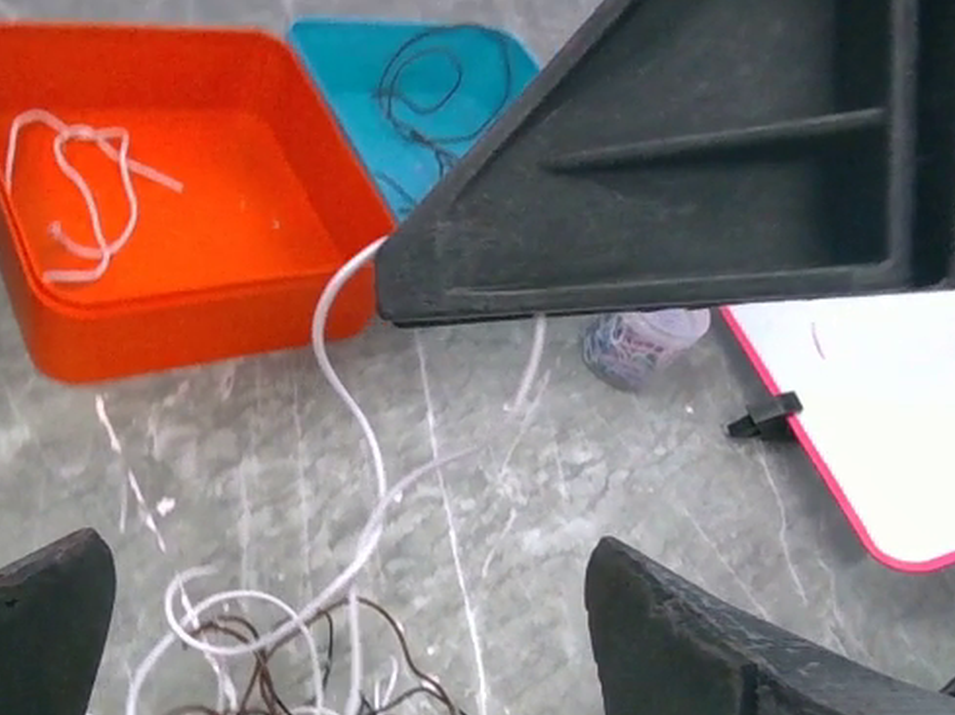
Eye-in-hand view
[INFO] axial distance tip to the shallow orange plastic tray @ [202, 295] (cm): 21
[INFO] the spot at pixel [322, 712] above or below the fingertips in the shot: below
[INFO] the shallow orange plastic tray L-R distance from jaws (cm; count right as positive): -8
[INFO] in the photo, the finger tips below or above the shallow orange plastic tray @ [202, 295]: below
